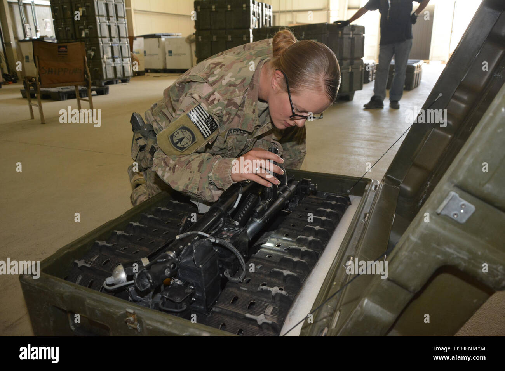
The longest measurement of the eyeglasses is around 15.5 cm.
Seen from the camera, the uniform sleeve near 195,158 lies at a depth of 142.6 cm.
Checking the eyeglasses against the black wire near 328,299, the one with less depth is the black wire.
A string stretched from the metal latch near 456,208 to the uniform sleeve near 195,158 would measure 79.8 cm.
The distance between the lens and the metal latch near 456,208 is 80.9 cm.
